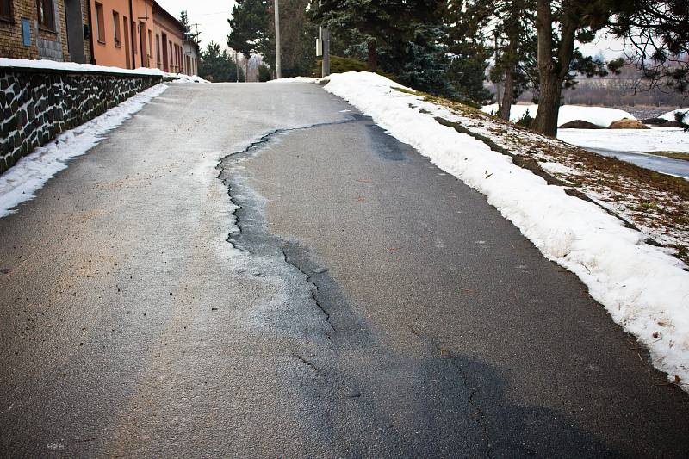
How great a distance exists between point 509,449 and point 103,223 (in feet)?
13.7

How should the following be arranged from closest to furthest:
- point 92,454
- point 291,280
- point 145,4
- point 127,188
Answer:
point 92,454 → point 291,280 → point 127,188 → point 145,4

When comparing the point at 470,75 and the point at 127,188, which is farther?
the point at 470,75

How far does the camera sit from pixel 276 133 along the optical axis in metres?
10.3

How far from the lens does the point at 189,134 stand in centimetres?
988

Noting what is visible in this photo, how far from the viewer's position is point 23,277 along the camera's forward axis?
415 cm

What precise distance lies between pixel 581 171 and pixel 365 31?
15.4 meters

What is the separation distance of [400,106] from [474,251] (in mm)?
7922

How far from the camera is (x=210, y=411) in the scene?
2656 millimetres

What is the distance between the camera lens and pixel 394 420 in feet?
8.59

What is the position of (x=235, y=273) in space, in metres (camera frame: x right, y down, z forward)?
(-0.78, 0.32, 4.29)

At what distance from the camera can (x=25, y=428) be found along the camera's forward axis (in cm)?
250

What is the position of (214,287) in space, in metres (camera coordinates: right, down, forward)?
(-0.88, 0.39, 4.04)

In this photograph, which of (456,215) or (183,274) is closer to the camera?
(183,274)

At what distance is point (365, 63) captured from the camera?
89.2 ft

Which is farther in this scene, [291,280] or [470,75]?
[470,75]

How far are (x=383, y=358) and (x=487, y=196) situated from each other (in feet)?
12.6

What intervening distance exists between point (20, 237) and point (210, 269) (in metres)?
1.88

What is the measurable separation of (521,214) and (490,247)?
957 mm

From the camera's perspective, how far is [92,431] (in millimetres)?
2504

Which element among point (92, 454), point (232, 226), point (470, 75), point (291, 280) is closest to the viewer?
point (92, 454)

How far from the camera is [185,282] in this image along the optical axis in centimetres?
412

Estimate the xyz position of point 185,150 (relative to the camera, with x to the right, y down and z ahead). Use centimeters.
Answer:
(-232, -116, 870)
